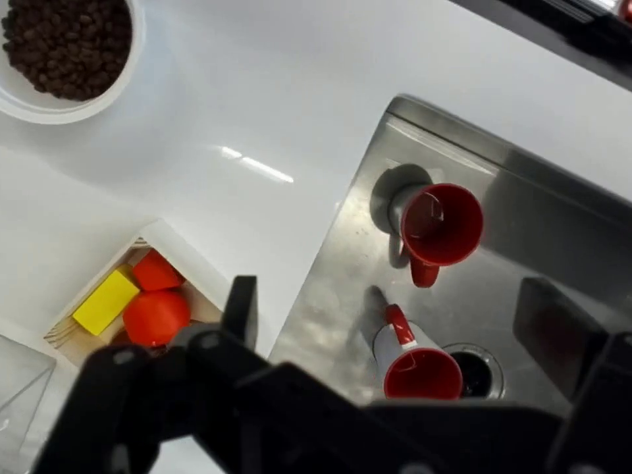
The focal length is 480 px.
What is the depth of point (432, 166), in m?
0.568
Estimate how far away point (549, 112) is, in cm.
42.7
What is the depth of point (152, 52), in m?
0.422
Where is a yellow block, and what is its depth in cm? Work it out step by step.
Pixel: (96, 313)
Endpoints: (83, 326), (130, 277)
Span in the image = sqrt((130 - 83)**2 + (326 - 277)**2) = 68 px
Physical span ~ 6.2 cm
Depth = focal length * physical span / span in the image = 480 * 6.2 / 68 = 43.8 cm
